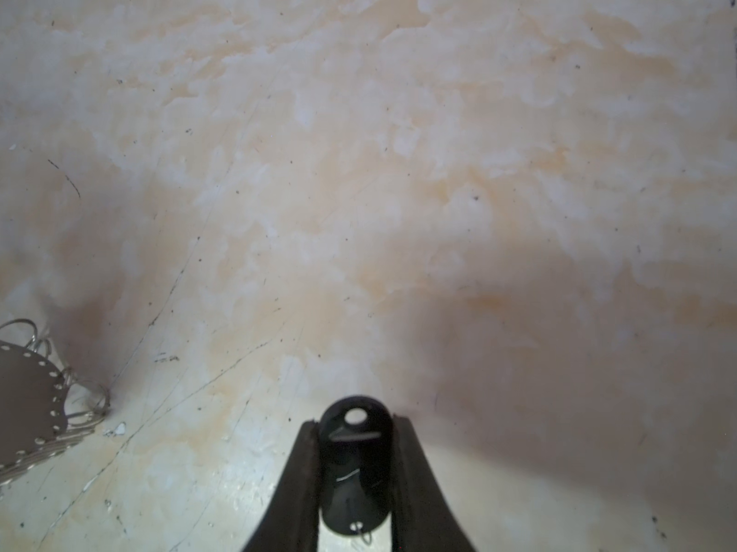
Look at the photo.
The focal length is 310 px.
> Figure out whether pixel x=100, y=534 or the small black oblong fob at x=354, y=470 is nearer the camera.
the small black oblong fob at x=354, y=470
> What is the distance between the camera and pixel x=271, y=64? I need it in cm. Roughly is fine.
19 cm
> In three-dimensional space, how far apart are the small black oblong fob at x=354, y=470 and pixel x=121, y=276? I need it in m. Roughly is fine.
0.19 m
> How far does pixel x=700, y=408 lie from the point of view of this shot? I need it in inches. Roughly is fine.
5 in
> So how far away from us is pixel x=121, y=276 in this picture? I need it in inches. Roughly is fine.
7 in
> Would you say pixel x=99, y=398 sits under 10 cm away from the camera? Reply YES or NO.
NO
